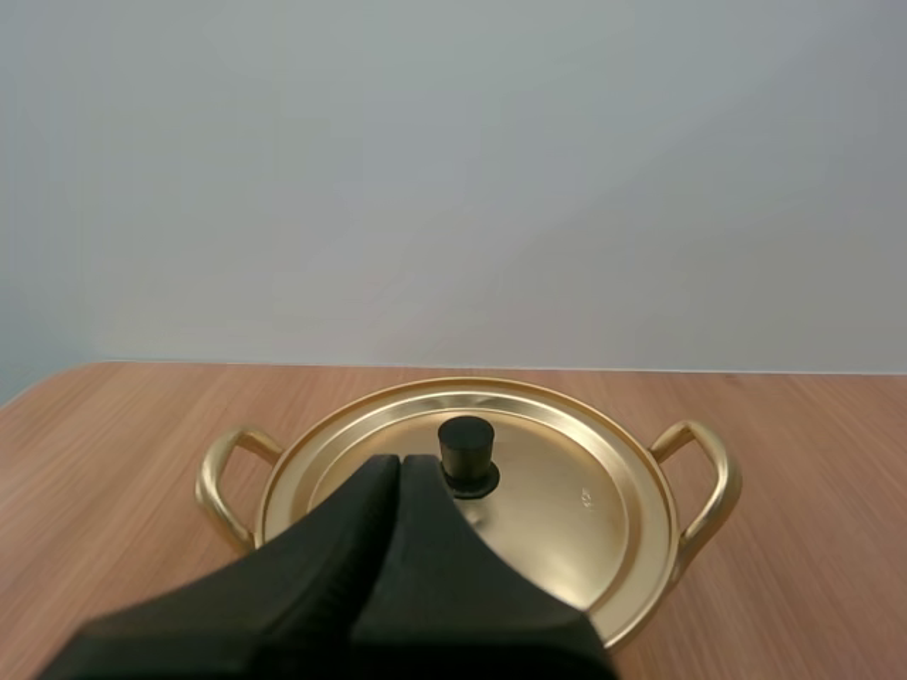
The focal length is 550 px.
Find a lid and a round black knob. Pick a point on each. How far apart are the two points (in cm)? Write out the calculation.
Lid: pixel (569, 499), depth ≈ 22.5 cm
Round black knob: pixel (464, 435), depth ≈ 21.9 cm
Difference across the image ≈ 5.1 cm
Depth difference = 22.5 - 21.9 = 0.6 cm
Distance = sqrt(difference across the image^2 + depth difference^2) = sqrt(5.1^2 + 0.6^2) = 5.1 cm
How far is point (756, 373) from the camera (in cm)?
44.0
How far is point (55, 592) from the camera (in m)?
0.27
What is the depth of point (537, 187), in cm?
37.8
